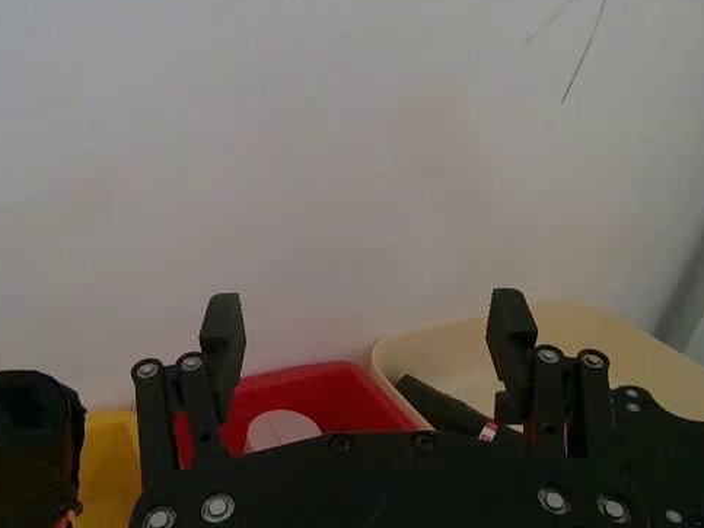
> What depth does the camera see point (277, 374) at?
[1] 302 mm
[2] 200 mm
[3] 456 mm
3
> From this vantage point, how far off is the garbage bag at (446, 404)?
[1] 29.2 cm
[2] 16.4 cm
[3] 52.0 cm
3
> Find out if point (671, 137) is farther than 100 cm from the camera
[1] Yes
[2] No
2
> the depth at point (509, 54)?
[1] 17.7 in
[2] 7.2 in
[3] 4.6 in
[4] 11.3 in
1
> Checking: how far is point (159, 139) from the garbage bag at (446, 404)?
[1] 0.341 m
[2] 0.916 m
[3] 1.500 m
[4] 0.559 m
1
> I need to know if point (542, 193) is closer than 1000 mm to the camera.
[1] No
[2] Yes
2
